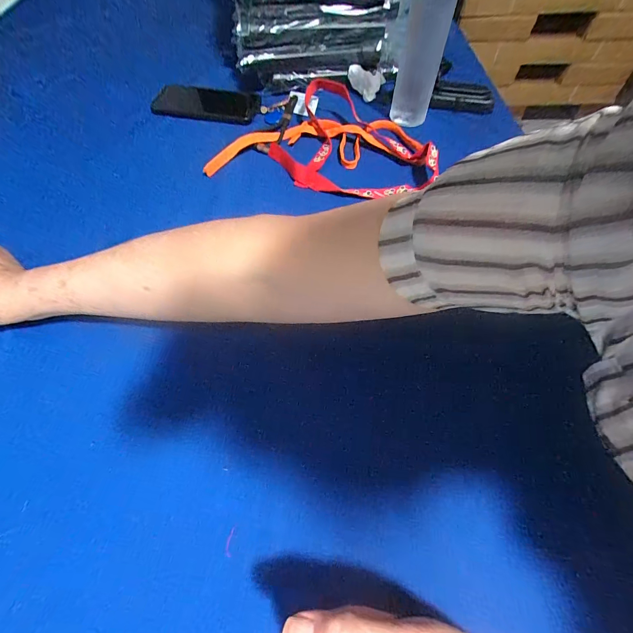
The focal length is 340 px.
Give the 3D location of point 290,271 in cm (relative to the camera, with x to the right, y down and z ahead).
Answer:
(-1.9, -3.3, 24.4)

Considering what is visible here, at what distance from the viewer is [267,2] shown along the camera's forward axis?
1.666ft

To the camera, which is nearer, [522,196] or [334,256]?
[522,196]

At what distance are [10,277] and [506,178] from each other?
39.0 cm

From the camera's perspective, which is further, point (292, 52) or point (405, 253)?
point (292, 52)

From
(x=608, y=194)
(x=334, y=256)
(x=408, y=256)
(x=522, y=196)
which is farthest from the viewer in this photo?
(x=334, y=256)

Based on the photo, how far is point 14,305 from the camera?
0.291 meters

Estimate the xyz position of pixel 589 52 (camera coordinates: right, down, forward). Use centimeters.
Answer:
(144.8, -140.5, 179.0)

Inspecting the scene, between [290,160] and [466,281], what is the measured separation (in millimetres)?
348

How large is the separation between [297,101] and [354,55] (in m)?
0.135

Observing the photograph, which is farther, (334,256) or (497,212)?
(334,256)

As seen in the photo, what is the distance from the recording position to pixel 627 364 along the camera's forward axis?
20.7 cm

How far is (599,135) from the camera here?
159 mm

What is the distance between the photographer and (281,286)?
0.827ft

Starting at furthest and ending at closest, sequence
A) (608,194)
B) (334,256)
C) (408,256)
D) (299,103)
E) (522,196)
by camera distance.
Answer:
1. (299,103)
2. (334,256)
3. (408,256)
4. (522,196)
5. (608,194)

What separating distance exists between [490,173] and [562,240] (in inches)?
1.96

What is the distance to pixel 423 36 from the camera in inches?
21.02

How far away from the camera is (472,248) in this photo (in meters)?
0.184

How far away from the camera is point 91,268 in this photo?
0.274 metres

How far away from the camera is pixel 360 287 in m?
0.233

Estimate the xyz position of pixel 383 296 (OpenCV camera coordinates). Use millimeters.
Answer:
(46, -14, 231)

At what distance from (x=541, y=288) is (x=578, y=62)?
2444mm
